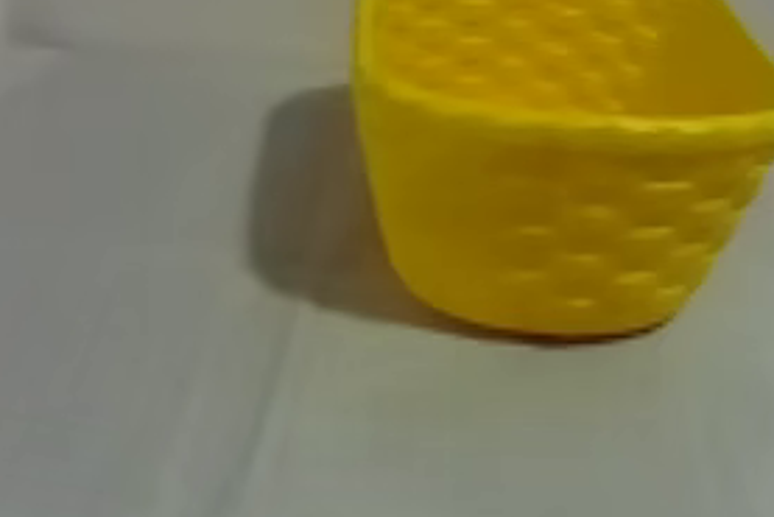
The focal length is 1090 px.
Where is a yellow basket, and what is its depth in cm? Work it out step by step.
Location: (590, 202)
Endpoints: (357, 111), (763, 169)
Size in the image = sqrt((763 - 357)^2 + (169 - 111)^2) = 410 px
Actual size: about 16.6 cm
Distance = focal length * actual size / size in the image = 1090 * 16.6 / 410 = 44.1 cm
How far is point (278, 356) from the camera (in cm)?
44.2
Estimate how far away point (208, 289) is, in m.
0.47
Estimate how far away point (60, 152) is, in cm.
55.2
